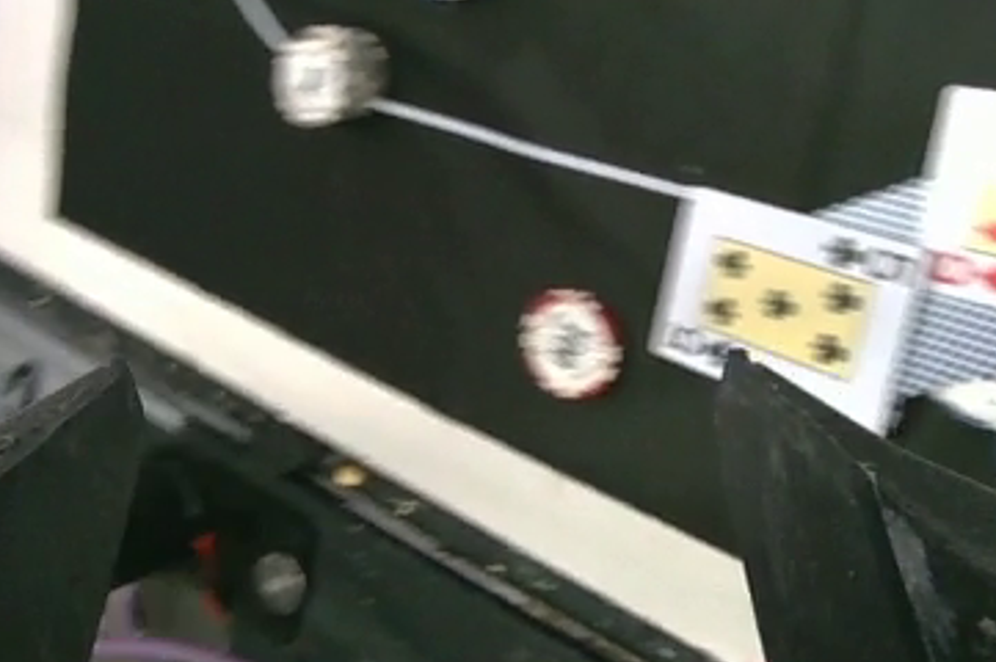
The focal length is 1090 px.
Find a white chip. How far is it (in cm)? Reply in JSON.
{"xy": [569, 343], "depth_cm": 41.6}
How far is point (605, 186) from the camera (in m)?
0.407
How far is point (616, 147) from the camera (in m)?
0.402
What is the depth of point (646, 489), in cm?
40.8
